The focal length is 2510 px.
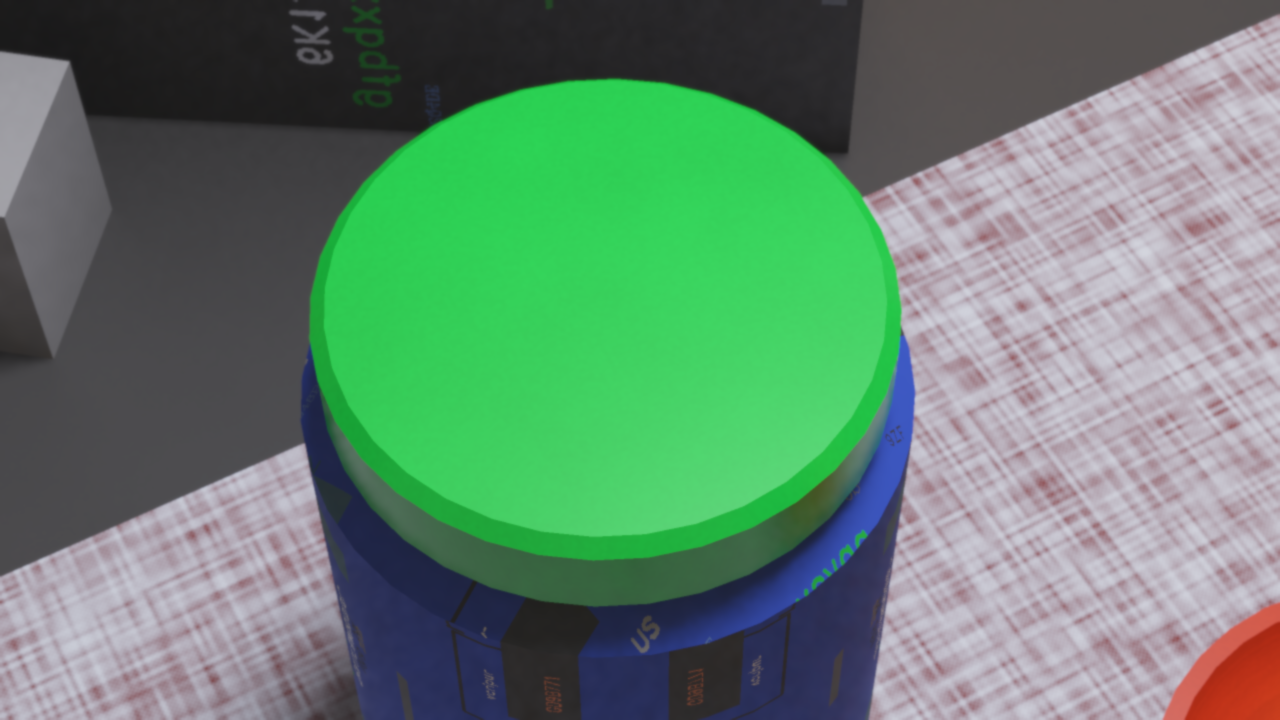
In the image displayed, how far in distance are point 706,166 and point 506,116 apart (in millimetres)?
27

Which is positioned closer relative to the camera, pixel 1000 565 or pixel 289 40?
pixel 1000 565

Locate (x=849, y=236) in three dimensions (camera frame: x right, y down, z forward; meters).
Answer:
(0.026, -0.016, 0.317)

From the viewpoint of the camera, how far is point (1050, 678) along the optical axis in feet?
1.347

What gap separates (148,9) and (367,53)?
0.132 feet

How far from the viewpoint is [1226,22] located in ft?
1.622

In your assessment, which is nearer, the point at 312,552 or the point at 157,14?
the point at 312,552

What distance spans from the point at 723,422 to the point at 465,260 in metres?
0.040

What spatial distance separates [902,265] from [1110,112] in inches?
2.18

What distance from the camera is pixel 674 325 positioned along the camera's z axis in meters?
0.309

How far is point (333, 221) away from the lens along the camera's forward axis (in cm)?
46.7

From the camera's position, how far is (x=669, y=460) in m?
0.298

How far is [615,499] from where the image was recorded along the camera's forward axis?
0.968ft

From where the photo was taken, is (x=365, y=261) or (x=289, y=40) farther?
(x=289, y=40)

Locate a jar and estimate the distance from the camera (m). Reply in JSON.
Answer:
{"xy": [609, 416], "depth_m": 0.302}

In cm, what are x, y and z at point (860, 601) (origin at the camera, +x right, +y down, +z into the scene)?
(2.9, 3.2, 33.0)

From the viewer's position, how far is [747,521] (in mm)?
295

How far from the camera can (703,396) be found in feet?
0.995
